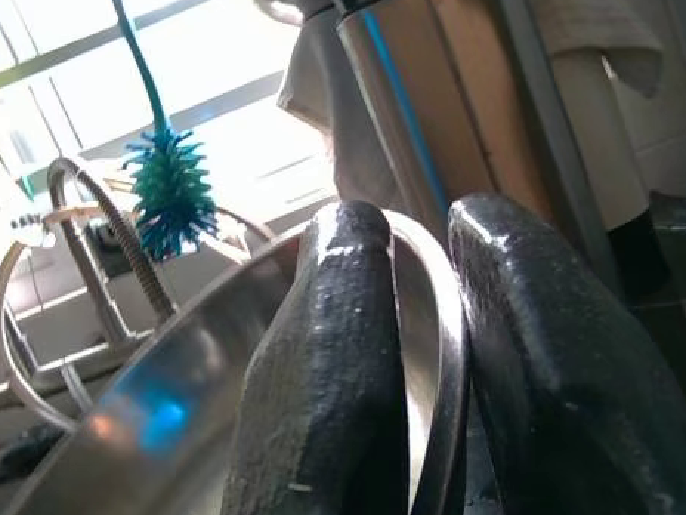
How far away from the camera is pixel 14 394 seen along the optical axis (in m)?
0.56

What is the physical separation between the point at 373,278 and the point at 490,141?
0.825ft

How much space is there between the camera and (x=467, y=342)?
86 mm

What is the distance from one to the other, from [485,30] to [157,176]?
0.24 metres

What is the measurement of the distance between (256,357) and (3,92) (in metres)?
0.62

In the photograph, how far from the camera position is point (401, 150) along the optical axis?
0.32 m

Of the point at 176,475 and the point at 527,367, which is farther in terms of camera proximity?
the point at 176,475

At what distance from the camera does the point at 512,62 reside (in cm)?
29.5

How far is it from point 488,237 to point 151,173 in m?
0.37

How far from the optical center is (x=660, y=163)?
0.52m

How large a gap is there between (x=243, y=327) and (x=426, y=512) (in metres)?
0.15

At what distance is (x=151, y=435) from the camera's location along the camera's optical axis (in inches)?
8.52

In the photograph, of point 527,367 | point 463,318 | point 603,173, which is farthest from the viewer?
point 603,173

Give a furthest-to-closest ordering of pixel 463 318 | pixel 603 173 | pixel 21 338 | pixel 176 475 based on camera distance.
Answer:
pixel 21 338
pixel 603 173
pixel 176 475
pixel 463 318

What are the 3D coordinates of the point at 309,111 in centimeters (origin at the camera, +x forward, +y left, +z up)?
(42.6, 2.5, 10.6)

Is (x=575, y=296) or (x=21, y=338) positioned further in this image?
(x=21, y=338)

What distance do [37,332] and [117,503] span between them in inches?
17.52

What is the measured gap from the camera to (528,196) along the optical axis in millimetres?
304

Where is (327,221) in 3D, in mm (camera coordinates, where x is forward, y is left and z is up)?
(85, 2, 5)

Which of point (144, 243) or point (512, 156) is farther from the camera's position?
point (144, 243)

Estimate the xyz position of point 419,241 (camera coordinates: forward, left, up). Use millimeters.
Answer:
(113, -14, 3)

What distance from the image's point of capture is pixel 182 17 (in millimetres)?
572

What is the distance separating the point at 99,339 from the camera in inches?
23.37
